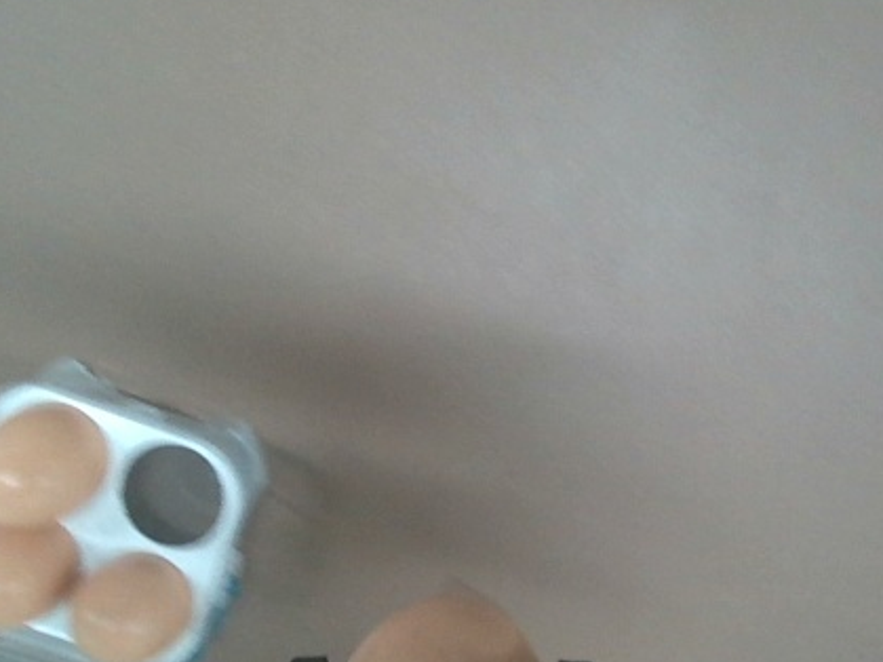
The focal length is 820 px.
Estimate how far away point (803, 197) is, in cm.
32.2
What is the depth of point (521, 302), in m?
0.329
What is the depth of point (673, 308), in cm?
32.9
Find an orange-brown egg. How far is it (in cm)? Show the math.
Pixel: (11, 574)
Endpoints: (9, 527), (13, 624)
Size in the image = sqrt((13 - 9)^2 + (624 - 527)^2) = 97 px
Physical size ≈ 3.5 cm
Distance from the camera = focal length * physical size / size in the image = 820 * 3.5 / 97 = 29.6 cm
